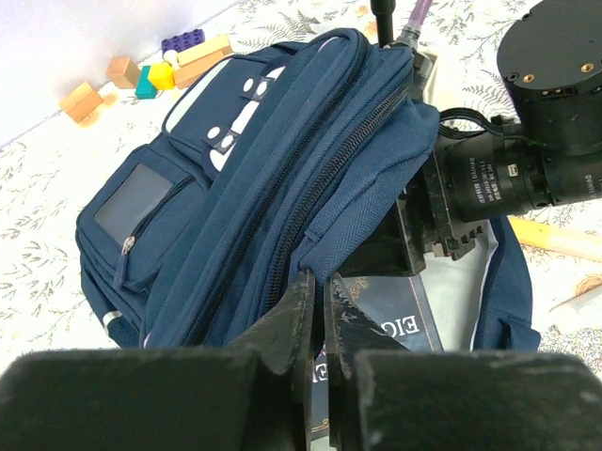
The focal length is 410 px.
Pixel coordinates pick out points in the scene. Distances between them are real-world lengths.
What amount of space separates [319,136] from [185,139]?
255 mm

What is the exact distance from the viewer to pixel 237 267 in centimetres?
20.6

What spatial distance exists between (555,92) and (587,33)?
26mm

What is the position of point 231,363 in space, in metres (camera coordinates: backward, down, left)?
(-0.035, 0.012, 0.006)

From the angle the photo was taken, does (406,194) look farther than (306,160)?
Yes

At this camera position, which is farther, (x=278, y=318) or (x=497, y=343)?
(x=497, y=343)

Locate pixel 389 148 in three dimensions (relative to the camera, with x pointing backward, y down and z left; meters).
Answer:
(-0.194, -0.037, -0.043)

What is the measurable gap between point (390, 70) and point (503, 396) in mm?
204

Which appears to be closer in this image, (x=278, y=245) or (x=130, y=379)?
(x=130, y=379)

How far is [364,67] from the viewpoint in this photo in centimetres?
21.9

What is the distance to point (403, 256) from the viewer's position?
0.834 ft

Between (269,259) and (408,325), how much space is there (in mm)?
188

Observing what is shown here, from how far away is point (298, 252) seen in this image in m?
0.18

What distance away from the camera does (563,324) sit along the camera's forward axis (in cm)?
35.7

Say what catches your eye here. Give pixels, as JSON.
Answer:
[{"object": "book", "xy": [392, 324]}]

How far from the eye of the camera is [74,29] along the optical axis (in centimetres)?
54.0

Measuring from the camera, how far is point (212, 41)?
57.3 centimetres

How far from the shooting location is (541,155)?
217 mm
